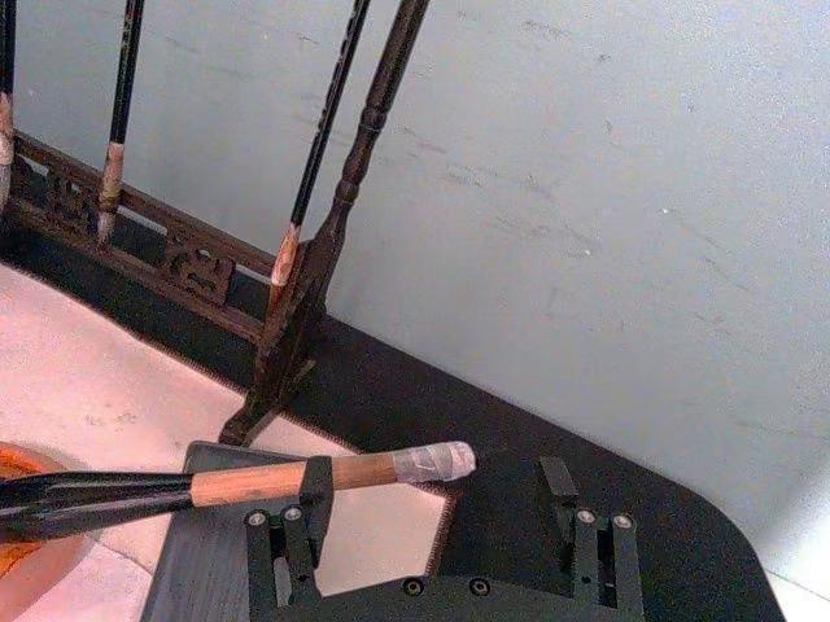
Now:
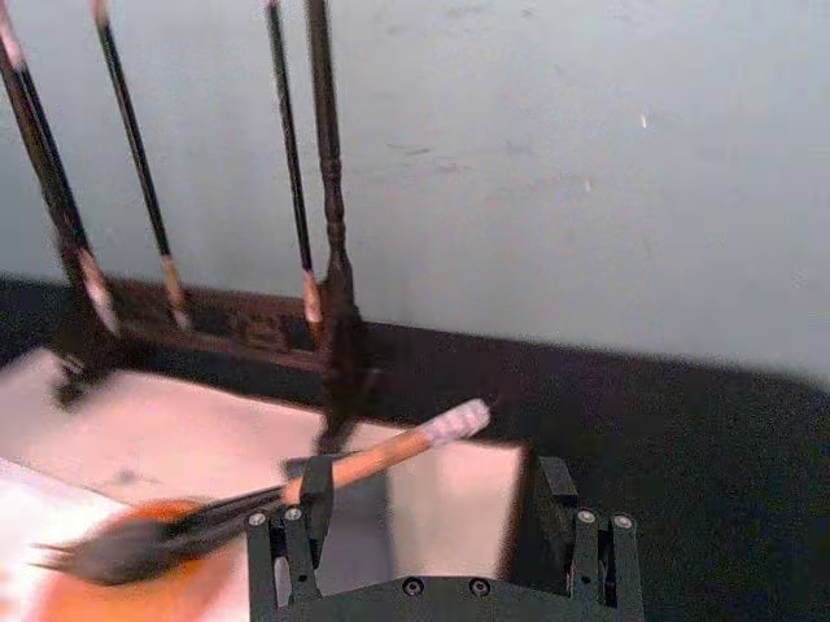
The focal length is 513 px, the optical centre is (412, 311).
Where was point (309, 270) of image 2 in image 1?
[297, 225]
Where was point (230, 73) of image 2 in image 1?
out of view
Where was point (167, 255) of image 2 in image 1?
[119, 143]
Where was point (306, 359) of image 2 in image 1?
[242, 323]
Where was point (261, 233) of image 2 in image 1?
[221, 165]
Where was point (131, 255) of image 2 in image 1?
[46, 127]
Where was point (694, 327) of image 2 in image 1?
[628, 420]
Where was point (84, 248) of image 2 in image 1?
[5, 84]
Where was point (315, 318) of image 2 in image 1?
[280, 281]
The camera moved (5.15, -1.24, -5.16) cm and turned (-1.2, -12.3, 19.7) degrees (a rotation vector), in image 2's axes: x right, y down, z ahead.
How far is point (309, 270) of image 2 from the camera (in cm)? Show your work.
In image 1: (297, 225)
Lens distortion: small
Corrected for the turn = (297, 225) rotated by (1.2, 12.3, -19.7) degrees = (383, 241)
Disparity in x = 383 - 309 = 74 px
Pixels from centre = 383 - 412 = -29 px
Depth = (focal length · move right - pixels from centre · move ahead) / disparity = (513 · 5.15 - (-29) · (-5.16)) / 74 = (2641.95 - 149.64) / 74 = 2492.31 / 74 = 33.7 cm
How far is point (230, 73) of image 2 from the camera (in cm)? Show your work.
In image 1: out of view, so can't triangulate
Depth by eye ≈ 47.6 cm
